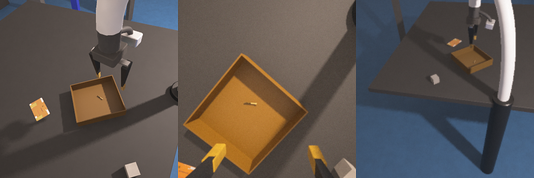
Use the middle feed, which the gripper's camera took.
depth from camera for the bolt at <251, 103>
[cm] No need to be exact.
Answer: around 24cm
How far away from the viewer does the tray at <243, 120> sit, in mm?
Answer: around 256mm
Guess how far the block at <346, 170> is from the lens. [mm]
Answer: around 227mm
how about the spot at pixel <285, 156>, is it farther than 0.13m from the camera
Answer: yes
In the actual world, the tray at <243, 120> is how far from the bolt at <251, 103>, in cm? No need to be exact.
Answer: around 4cm
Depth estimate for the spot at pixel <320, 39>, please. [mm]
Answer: around 221mm
